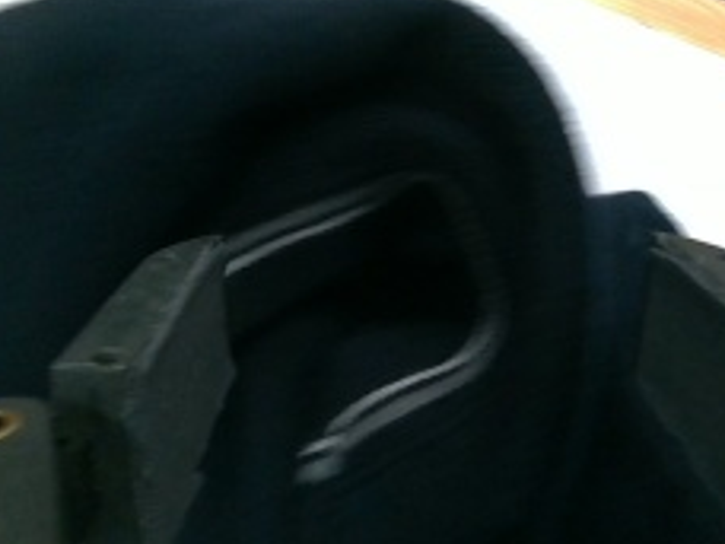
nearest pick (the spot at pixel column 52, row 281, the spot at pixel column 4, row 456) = spot at pixel column 4, row 456
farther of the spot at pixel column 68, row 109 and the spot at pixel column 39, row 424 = spot at pixel column 68, row 109
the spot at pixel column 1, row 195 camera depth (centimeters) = 16.3
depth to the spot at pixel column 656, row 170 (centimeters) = 28.3
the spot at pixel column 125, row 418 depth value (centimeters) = 7.0
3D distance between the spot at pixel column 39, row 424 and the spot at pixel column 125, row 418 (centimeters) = 0.8
